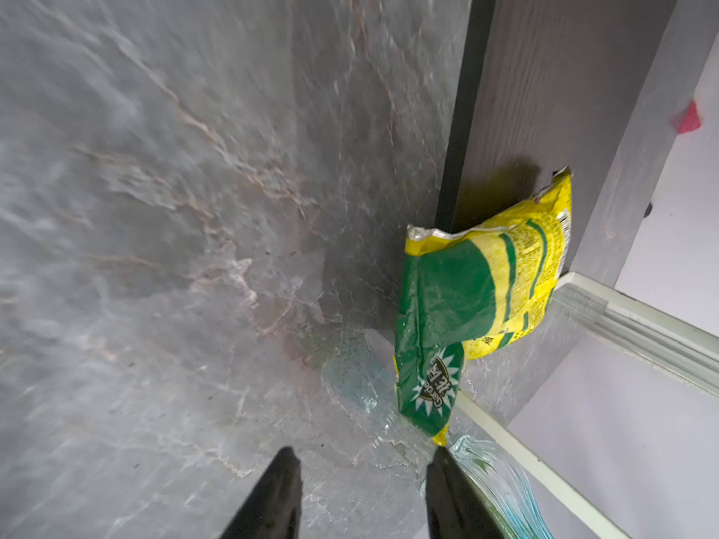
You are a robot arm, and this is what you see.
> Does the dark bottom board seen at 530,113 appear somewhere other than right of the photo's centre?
no
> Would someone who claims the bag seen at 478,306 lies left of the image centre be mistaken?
yes
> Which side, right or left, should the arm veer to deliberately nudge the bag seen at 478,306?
right
